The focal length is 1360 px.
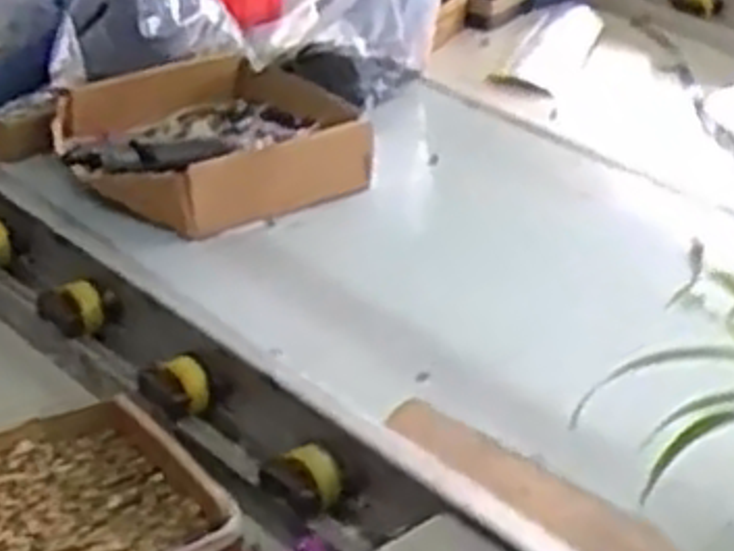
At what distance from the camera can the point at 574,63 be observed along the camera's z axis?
2000mm

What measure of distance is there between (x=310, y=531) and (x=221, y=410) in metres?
0.166

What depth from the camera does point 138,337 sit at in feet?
3.708

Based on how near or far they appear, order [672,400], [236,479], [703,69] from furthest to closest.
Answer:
[703,69], [236,479], [672,400]

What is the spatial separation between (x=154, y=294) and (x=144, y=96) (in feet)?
1.041

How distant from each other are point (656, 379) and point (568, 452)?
82 mm

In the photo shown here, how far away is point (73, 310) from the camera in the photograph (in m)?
1.153

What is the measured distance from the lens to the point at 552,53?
2001mm

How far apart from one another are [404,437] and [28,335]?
1.254 feet

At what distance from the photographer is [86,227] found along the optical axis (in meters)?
1.248

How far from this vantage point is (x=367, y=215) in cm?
139.7

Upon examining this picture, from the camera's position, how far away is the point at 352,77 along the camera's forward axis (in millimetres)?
1510

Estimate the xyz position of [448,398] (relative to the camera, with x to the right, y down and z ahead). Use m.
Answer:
(0.060, 0.091, 1.013)

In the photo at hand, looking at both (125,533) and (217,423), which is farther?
(217,423)

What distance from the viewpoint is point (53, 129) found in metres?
1.298

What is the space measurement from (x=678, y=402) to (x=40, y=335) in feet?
1.812

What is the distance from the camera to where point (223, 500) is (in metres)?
0.956

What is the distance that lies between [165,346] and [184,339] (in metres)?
0.019

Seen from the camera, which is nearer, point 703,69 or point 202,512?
point 202,512

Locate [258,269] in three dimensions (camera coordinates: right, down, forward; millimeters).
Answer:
(-96, -6, 1205)

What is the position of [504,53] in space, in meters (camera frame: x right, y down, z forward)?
(0.193, -0.313, 1.910)

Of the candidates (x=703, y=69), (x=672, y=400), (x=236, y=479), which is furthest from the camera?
(x=703, y=69)
